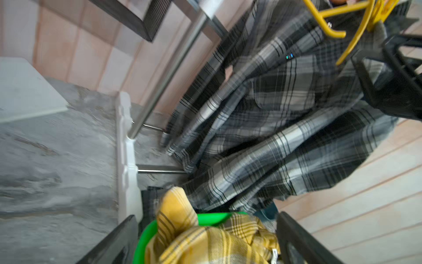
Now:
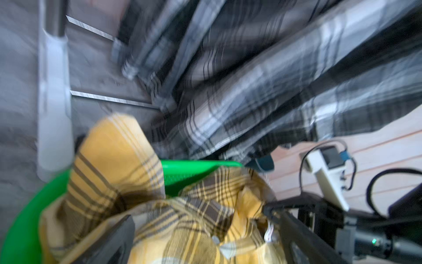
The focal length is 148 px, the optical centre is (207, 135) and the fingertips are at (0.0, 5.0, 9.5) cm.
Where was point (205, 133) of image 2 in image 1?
[221, 190]
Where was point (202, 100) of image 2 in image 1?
[218, 169]
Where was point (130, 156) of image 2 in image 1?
[182, 211]
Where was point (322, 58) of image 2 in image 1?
[282, 150]
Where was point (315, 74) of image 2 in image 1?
[282, 155]
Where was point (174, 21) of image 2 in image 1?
[201, 125]
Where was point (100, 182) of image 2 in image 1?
[171, 227]
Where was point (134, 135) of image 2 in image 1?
[183, 198]
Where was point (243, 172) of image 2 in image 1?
[252, 219]
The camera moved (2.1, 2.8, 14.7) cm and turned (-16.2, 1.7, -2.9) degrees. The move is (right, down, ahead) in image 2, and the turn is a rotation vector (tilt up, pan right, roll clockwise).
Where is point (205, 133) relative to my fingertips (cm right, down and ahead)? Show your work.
Match in image 1: (221, 190)
Lens distortion: small, but non-square pixels can throw off triangulation
Depth by eye ≈ 21.5 cm
Right of the camera = (x - centre x) · depth / focal length = (205 - 207) · 21.5 / 148 = -0.3 cm
Down from the camera = (y - centre y) · depth / focal length = (133 - 135) · 21.5 / 148 = -0.3 cm
From the fingertips = (right, down, depth) - fingertips = (-0.3, -0.3, 21.5) - (0.0, 5.0, 9.5) = (-0.3, -5.3, 12.0) cm
Would closing now pinch that exact spot? no
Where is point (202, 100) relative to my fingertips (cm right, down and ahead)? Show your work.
Match in image 1: (218, 169)
Lens distortion: small, but non-square pixels can throw off triangulation
Depth by eye ≈ 21.4 cm
Right of the camera ≈ -0.7 cm
Down from the camera ≈ -4.7 cm
From the fingertips = (right, down, depth) - fingertips = (-0.7, -4.7, 21.4) - (0.0, 5.0, 9.5) = (-0.7, -9.7, 11.9) cm
Would closing now pinch that exact spot? no
